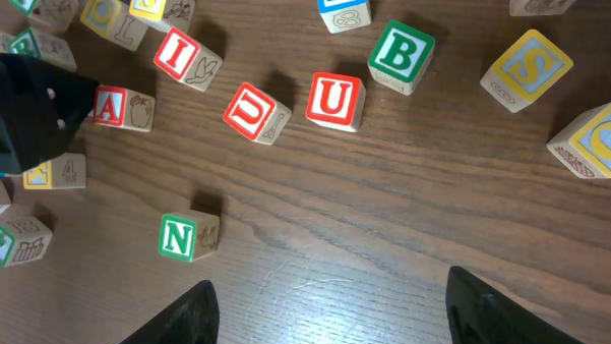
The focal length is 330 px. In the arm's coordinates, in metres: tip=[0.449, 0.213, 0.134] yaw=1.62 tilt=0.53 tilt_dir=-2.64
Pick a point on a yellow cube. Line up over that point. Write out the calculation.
Yellow cube: pixel (602, 144)
Going straight down, the gripper lands at: (372, 240)
Offset right in the picture: about 0.121 m
Offset up in the picture: about 0.058 m
Picture right, in the arm's axes = (cos(yaw), sin(yaw)) = (cos(1.62), sin(1.62)) = (-0.049, 0.999)
Picture up, in the arm's axes = (-sin(yaw), cos(yaw)) = (-0.999, -0.049)
Move = offset right * picture right + offset up * picture up = 0.121 * (-0.049, 0.999) + 0.058 * (-0.999, -0.049) = (-0.064, 0.118) m
Goal = tip + move = (0.449, 0.213) + (-0.064, 0.118) = (0.385, 0.331) m
Distance to move = sqrt((-0.064)^2 + 0.118^2) = 0.134 m
Already lined up (within 0.02 m)? 0.134 >= 0.02, so no
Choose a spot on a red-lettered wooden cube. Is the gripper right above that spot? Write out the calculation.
Red-lettered wooden cube: pixel (338, 95)
Going straight down, the gripper lands at: (372, 240)
Offset right in the picture: about -0.017 m
Offset up in the picture: about 0.093 m
Picture right, in the arm's axes = (cos(yaw), sin(yaw)) = (cos(1.62), sin(1.62)) = (-0.049, 0.999)
Picture up, in the arm's axes = (-sin(yaw), cos(yaw)) = (-0.999, -0.049)
Move = offset right * picture right + offset up * picture up = -0.017 * (-0.049, 0.999) + 0.093 * (-0.999, -0.049) = (-0.092, -0.022) m
Goal = tip + move = (0.449, 0.213) + (-0.092, -0.022) = (0.357, 0.191) m
Distance to move = sqrt((-0.092)^2 + (-0.022)^2) = 0.095 m
Lined up (within 0.02 m)? 0.095 >= 0.02, so no
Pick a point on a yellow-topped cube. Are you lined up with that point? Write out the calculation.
Yellow-topped cube: pixel (532, 65)
Going straight down, the gripper lands at: (372, 240)
Offset right in the picture: about 0.089 m
Offset up in the picture: about 0.102 m
Picture right, in the arm's axes = (cos(yaw), sin(yaw)) = (cos(1.62), sin(1.62)) = (-0.049, 0.999)
Picture up, in the arm's axes = (-sin(yaw), cos(yaw)) = (-0.999, -0.049)
Move = offset right * picture right + offset up * picture up = 0.089 * (-0.049, 0.999) + 0.102 * (-0.999, -0.049) = (-0.106, 0.084) m
Goal = tip + move = (0.449, 0.213) + (-0.106, 0.084) = (0.343, 0.297) m
Distance to move = sqrt((-0.106)^2 + 0.084^2) = 0.135 m
Lined up (within 0.02 m)? 0.135 >= 0.02, so no
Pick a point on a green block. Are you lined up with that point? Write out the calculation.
Green block: pixel (405, 46)
Going straight down, the gripper lands at: (372, 240)
Offset right in the picture: about 0.023 m
Offset up in the picture: about 0.119 m
Picture right, in the arm's axes = (cos(yaw), sin(yaw)) = (cos(1.62), sin(1.62)) = (-0.049, 0.999)
Picture up, in the arm's axes = (-sin(yaw), cos(yaw)) = (-0.999, -0.049)
Move = offset right * picture right + offset up * picture up = 0.023 * (-0.049, 0.999) + 0.119 * (-0.999, -0.049) = (-0.120, 0.017) m
Goal = tip + move = (0.449, 0.213) + (-0.120, 0.017) = (0.329, 0.230) m
Distance to move = sqrt((-0.120)^2 + 0.017^2) = 0.121 m
Lined up (within 0.02 m)? 0.121 >= 0.02, so no
